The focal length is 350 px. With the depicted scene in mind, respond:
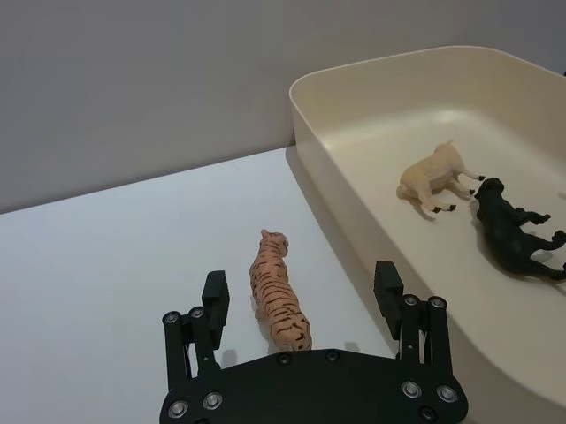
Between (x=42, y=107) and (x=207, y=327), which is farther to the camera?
(x=42, y=107)

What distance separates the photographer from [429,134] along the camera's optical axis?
15.56 inches

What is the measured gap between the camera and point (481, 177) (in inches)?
13.53

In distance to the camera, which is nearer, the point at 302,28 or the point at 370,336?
the point at 370,336

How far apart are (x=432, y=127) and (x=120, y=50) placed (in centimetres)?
33.2

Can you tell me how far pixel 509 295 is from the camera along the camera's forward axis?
25.9cm

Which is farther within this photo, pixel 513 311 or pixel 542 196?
pixel 542 196

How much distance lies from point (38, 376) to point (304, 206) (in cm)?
24.6

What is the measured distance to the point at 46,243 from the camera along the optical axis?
0.294 meters

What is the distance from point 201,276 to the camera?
0.949 feet

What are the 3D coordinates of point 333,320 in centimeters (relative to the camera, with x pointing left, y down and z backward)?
(-3.9, 8.1, -26.6)

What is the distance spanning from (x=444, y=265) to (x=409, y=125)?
19.4 cm

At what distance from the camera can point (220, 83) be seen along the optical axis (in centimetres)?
32.6

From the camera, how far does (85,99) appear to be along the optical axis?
295mm

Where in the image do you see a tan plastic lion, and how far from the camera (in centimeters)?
(433, 179), 32.5 centimeters

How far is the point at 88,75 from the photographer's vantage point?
0.933 feet

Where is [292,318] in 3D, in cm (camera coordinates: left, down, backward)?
(-0.5, 5.5, -18.3)

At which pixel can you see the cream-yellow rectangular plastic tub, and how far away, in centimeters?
(398, 59), 36.0 centimeters

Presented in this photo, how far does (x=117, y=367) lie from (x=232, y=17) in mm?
289
